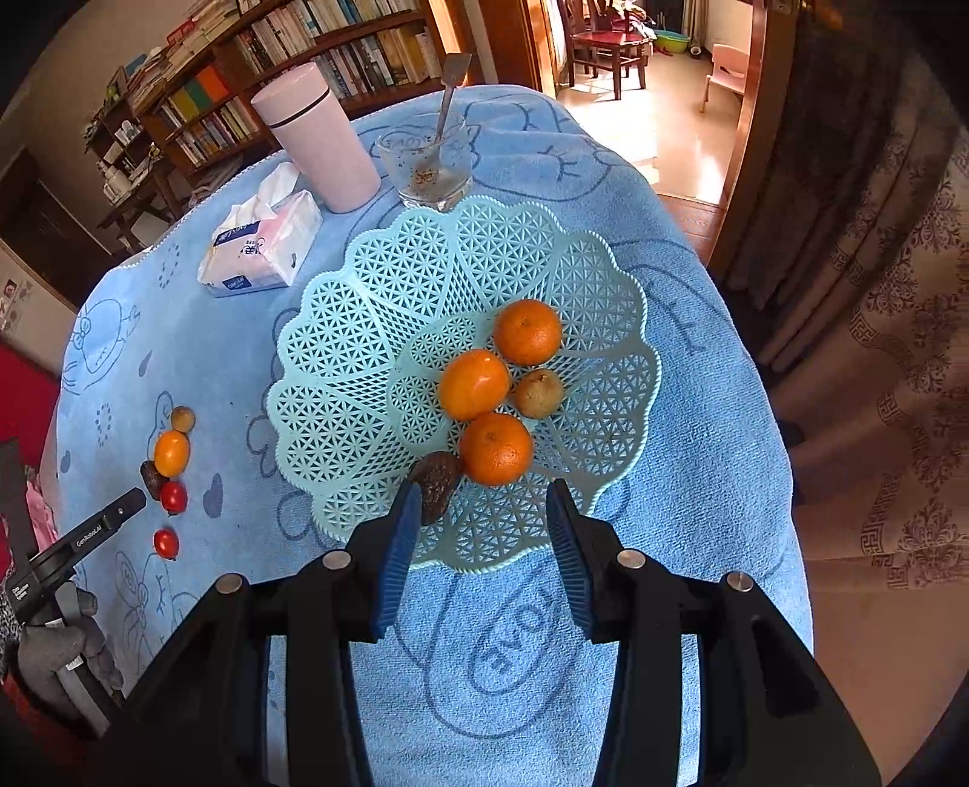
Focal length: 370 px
Which is the smaller object in reality, the tissue pack or the tan fruit seen at (539, 391)?

the tan fruit

Picture-wise, does getting the tissue pack to the tan fruit seen at (539, 391) require moving it down or up?

down

Image-space vertical direction needed to move the pink flask onto the tissue pack: up or down?

down

Direction check: does moving the pink flask to the tan fruit seen at (539, 391) mean going left or right in the image?

right

To put the tissue pack where the tan fruit seen at (539, 391) is, should it go right or left in the photo?

right

To get to the tissue pack, must the pale blue lattice basket seen at (418, 293) move right or left in the picture?

left

In the image, does the pink flask appear up or down from the pale blue lattice basket seen at (418, 293)?

up

